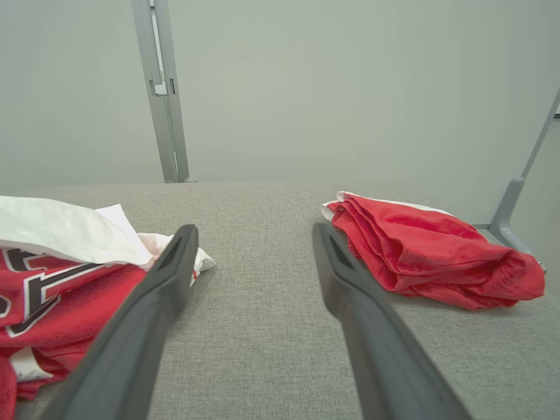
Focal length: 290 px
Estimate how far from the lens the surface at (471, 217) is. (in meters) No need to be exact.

0.97

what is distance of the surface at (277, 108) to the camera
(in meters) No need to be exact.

0.73

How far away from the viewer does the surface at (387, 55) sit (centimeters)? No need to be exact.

70

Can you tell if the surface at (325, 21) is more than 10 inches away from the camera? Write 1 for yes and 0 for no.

1

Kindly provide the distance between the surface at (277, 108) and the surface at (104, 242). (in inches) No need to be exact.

24

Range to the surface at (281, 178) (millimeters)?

833

